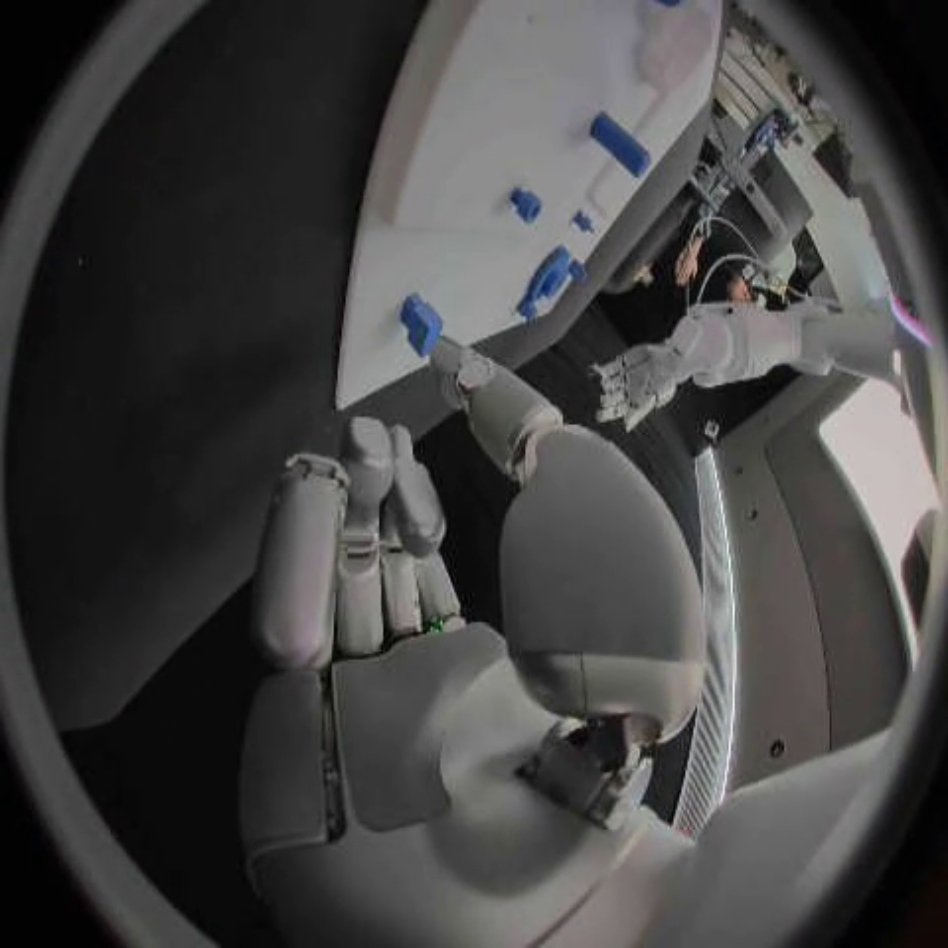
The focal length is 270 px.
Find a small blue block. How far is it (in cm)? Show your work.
Location: (419, 324)
Edges: (408, 336), (433, 311)
Apparent size = √((433 − 408)² + (336 − 311)²) = 35 px
Actual size ≈ 1.8 cm
Distance from the camera = focal length × actual size ÷ apparent size = 270 × 1.8 ÷ 35 = 13.9 cm
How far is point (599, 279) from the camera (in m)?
0.555
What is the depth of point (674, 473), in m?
1.735
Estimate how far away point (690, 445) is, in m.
2.345
